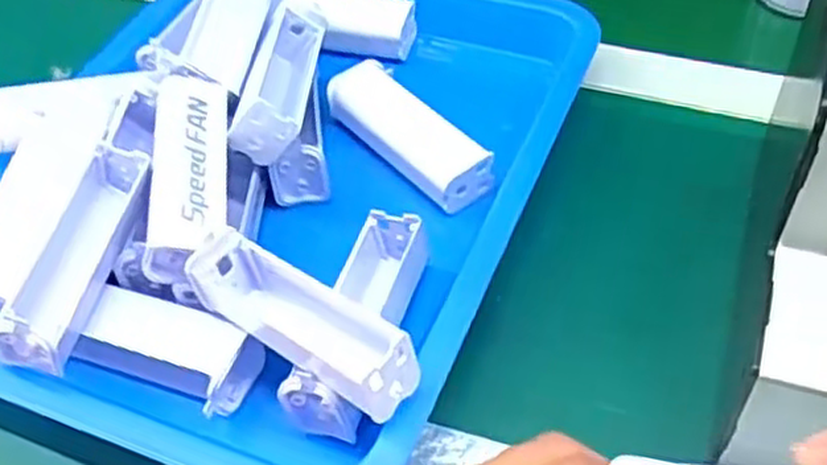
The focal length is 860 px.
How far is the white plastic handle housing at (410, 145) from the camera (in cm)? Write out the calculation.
Edge pixels: (338, 73), (482, 195)
Actual span ≈ 10.0 cm
Span in the image = √((482 - 338)² + (195 - 73)²) = 189 px
Distance from the camera = focal length × actual span / span in the image = 860 × 10.0 / 189 = 45.5 cm
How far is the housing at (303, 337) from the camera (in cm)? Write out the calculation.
Edge pixels: (198, 248), (413, 393)
Actual span ≈ 10.1 cm
Span in the image = √((413 - 198)² + (393 - 248)²) = 259 px
Distance from the camera = focal length × actual span / span in the image = 860 × 10.1 / 259 = 33.5 cm
